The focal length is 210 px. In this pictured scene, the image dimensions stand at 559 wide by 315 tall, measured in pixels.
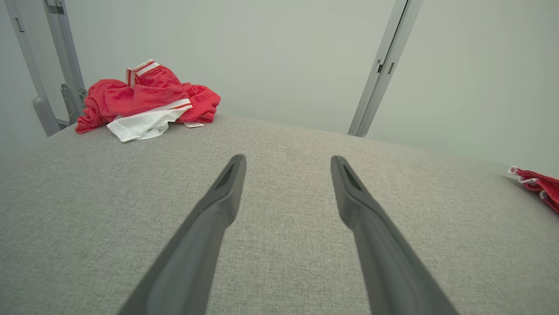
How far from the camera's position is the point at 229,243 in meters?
0.204

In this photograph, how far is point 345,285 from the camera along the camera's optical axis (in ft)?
0.621

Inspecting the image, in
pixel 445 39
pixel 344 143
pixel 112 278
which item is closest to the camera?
pixel 112 278

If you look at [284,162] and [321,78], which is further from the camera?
[321,78]

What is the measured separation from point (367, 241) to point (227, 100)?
73.4 centimetres

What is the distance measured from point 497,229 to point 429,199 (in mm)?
93

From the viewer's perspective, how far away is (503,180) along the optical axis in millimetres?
412

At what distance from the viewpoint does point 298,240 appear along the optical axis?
0.218 meters

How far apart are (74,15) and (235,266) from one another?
2.931 ft

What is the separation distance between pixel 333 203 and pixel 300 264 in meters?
0.094

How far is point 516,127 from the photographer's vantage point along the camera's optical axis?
0.740 meters

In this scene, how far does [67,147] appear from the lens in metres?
0.291

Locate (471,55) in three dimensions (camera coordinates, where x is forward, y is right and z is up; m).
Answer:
(0.634, 0.591, 0.291)

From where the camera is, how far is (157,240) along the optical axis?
19.6 centimetres

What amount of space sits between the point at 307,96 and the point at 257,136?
1.288ft

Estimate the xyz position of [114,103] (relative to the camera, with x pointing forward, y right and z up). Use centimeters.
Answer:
(32.2, -25.3, 7.1)

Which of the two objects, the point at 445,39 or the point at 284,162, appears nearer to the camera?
the point at 284,162

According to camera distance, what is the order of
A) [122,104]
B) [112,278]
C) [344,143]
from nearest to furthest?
[112,278]
[122,104]
[344,143]

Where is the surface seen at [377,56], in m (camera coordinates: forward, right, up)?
(0.651, 0.300, 0.288)

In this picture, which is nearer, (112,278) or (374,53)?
(112,278)

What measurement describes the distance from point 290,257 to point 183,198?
13.2 cm

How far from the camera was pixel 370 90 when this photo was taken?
708 millimetres

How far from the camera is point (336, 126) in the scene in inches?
30.49
